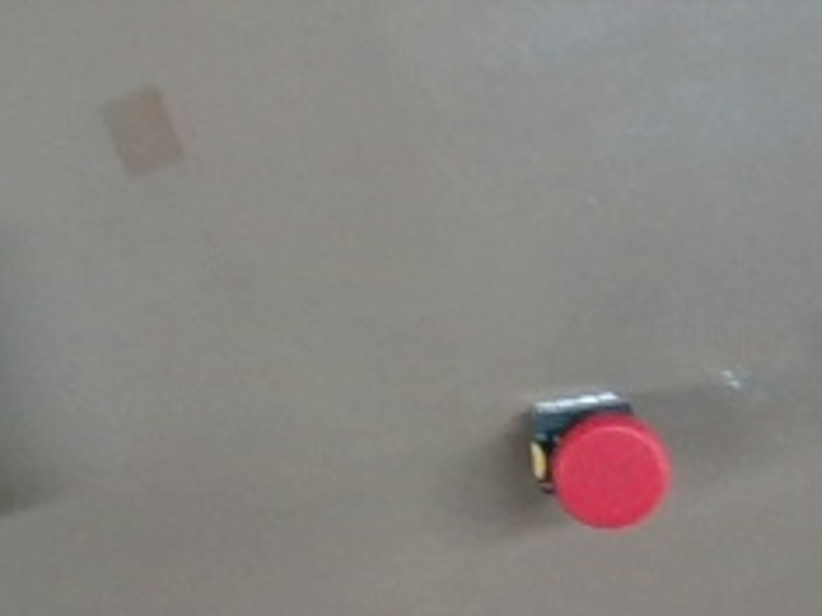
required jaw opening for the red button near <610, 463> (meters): 0.040
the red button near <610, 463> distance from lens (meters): 0.455
